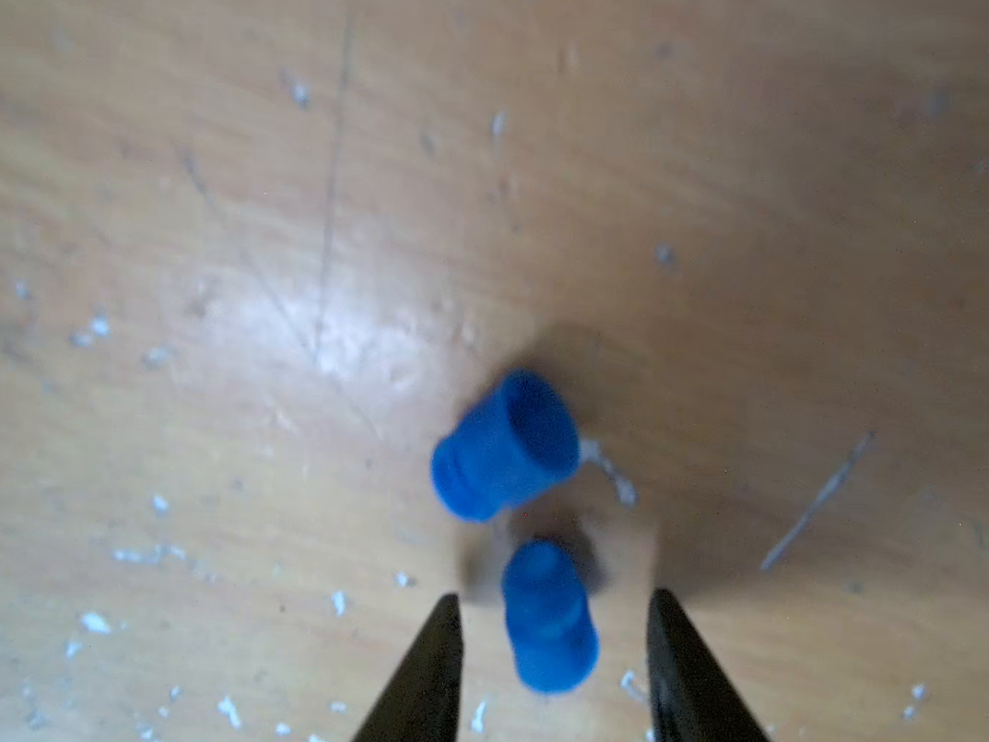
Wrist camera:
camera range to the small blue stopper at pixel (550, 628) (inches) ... 3.2
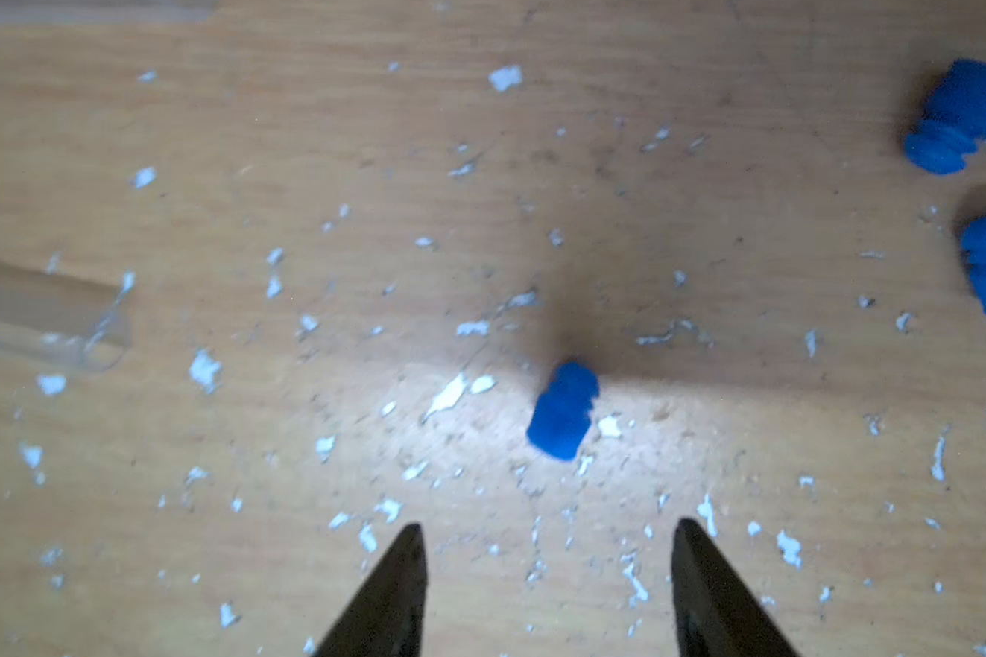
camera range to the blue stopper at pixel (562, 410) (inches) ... 5.1
